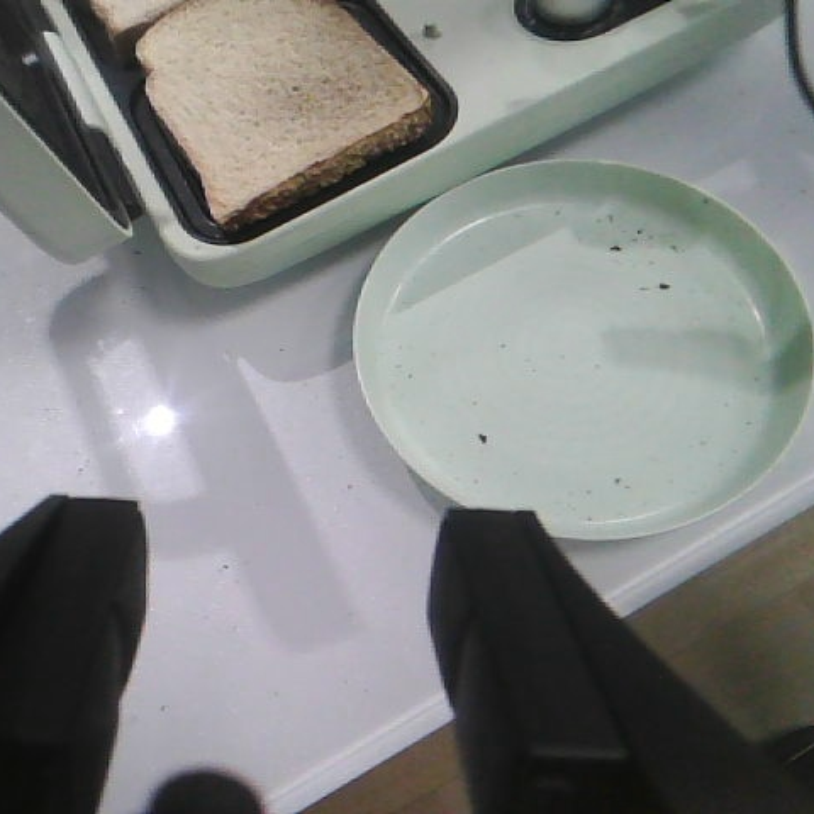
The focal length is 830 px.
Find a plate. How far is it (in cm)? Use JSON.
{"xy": [585, 340], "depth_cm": 37.9}
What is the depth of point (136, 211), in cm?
37.2
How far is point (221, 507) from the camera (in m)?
0.38
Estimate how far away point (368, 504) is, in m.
0.37
